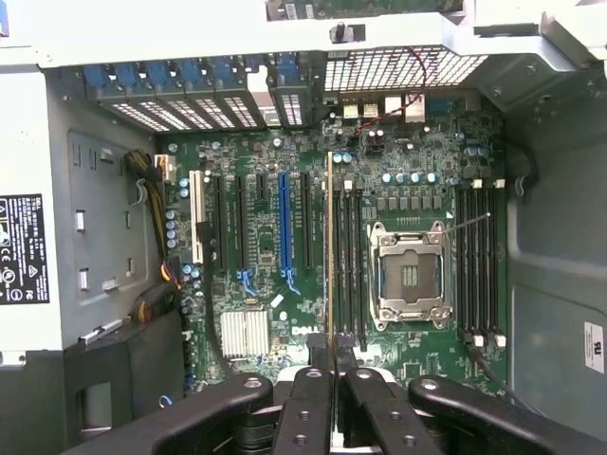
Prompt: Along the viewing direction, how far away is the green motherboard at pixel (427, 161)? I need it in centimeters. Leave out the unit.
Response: 35.0

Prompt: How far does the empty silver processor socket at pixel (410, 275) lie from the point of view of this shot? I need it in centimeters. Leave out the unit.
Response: 35.1

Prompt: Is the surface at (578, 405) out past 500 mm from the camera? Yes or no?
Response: no

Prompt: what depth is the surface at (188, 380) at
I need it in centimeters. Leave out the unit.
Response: 36.4

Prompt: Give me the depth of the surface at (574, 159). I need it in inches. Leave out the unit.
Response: 10.2

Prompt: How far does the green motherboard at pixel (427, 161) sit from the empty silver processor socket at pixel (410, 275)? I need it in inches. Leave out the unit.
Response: 4.3

